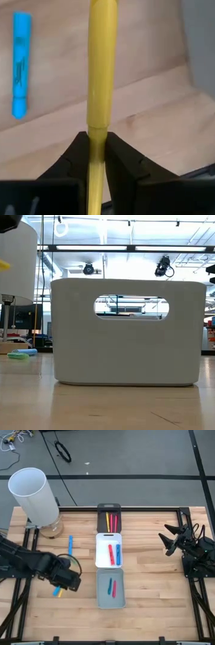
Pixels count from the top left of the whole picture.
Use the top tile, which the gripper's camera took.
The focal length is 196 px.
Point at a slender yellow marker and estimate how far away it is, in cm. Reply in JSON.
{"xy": [101, 82], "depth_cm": 8.0}
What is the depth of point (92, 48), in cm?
7.8
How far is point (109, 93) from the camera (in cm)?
8.3
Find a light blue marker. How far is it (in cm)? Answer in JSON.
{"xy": [21, 63], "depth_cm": 21.6}
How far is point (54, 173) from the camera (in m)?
0.062
